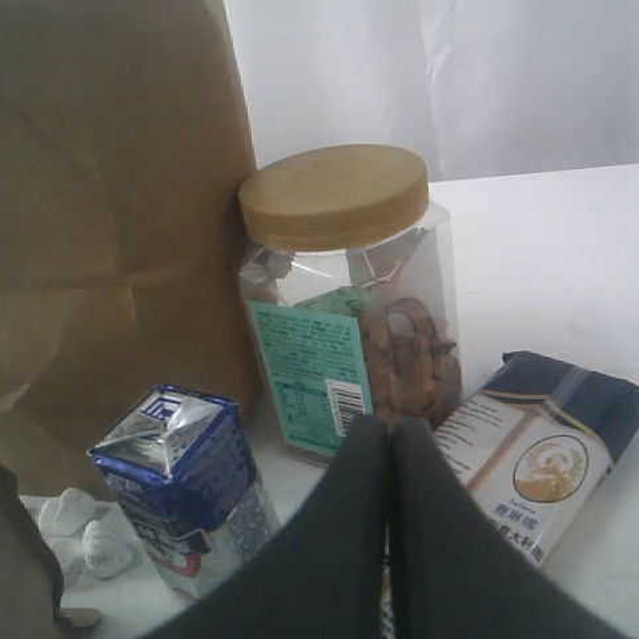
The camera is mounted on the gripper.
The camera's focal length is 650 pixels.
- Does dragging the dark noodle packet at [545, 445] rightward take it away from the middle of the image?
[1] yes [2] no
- 1
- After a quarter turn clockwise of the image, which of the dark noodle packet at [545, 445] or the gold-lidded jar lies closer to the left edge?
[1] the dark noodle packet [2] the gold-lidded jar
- 1
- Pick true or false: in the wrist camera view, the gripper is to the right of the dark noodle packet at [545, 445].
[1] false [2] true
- 1
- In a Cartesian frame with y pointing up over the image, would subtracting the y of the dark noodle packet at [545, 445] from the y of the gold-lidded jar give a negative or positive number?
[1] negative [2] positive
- 2
